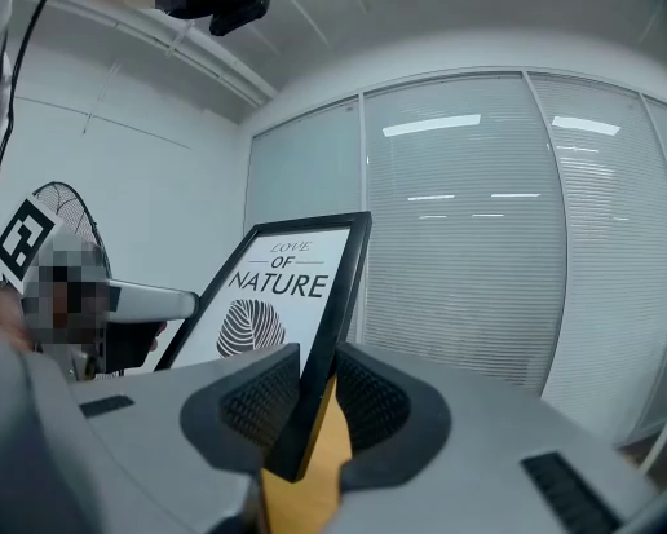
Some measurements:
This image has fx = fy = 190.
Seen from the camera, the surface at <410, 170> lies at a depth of 100.5 centimeters.
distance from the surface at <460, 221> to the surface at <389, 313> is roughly 62.3 centimeters
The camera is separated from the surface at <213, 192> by 150.2 centimeters.
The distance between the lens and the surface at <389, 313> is 109.7 centimeters.
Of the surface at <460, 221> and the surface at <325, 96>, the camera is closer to the surface at <460, 221>.
